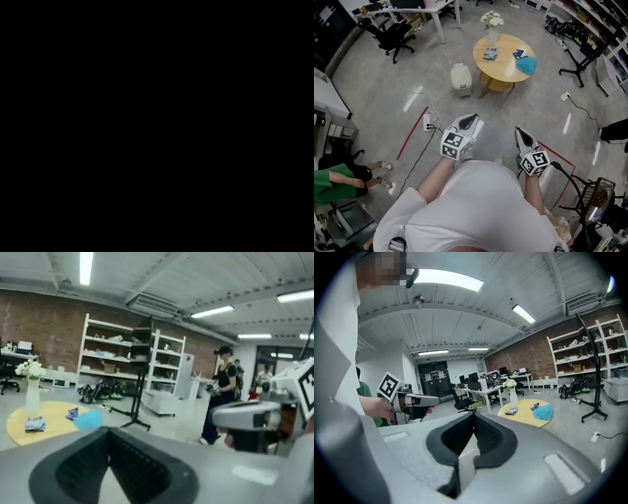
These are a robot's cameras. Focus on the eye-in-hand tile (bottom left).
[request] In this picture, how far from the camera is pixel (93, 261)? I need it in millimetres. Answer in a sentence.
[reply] Pixel (93, 261) is at a depth of 1966 mm.
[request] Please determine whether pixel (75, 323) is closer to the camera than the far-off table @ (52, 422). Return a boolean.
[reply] False
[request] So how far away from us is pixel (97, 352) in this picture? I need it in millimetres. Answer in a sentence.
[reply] Pixel (97, 352) lies at roughly 3316 mm from the camera.
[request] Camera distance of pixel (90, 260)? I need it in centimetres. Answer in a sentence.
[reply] From the lens, pixel (90, 260) is about 146.7 cm away.
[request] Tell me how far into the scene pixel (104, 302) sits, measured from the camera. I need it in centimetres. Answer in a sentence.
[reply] Pixel (104, 302) is at a depth of 350.7 cm.
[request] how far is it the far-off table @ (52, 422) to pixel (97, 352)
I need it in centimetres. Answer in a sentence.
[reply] The direct distance between the far-off table @ (52, 422) and pixel (97, 352) works out to 294.8 cm.
